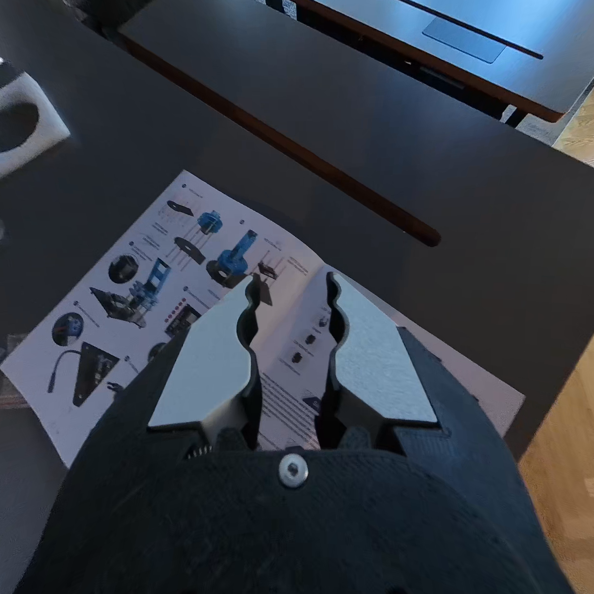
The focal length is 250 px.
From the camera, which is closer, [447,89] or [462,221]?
[462,221]

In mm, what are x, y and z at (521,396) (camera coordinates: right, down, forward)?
(194, 86, 216)

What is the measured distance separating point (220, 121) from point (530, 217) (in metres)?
0.367

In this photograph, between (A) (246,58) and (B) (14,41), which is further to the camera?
(B) (14,41)

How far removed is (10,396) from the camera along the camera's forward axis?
0.247 metres

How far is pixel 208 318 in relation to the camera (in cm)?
10.0

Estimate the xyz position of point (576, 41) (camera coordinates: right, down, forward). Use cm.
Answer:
(89.1, -81.3, 79.4)

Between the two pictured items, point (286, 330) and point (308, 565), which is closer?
point (308, 565)

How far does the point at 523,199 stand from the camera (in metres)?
0.260

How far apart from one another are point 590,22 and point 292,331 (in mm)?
1447

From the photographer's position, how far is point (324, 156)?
0.289 metres

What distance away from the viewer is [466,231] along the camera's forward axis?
0.256 metres

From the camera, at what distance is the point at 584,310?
22.9 cm

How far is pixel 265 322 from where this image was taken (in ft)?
0.785

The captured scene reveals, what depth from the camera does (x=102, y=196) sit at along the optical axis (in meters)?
0.297

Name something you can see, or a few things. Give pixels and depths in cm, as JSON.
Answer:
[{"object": "open booklet", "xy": [180, 289], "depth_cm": 25.2}]

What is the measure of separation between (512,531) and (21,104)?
59.5 cm

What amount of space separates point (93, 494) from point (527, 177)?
0.395 metres
